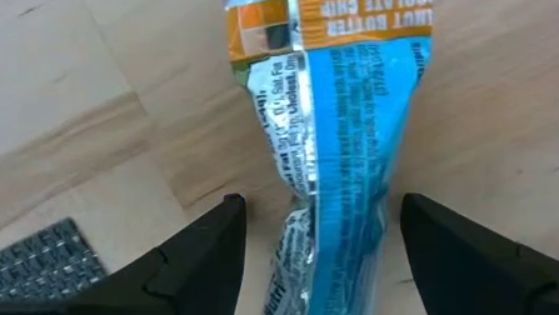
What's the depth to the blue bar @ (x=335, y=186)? around 3.0 in
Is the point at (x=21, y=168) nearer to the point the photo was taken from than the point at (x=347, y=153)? no
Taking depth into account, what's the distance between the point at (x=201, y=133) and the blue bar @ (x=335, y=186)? around 1.8 in
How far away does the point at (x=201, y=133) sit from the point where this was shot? around 4.3 in
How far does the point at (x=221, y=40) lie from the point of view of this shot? around 4.0 in
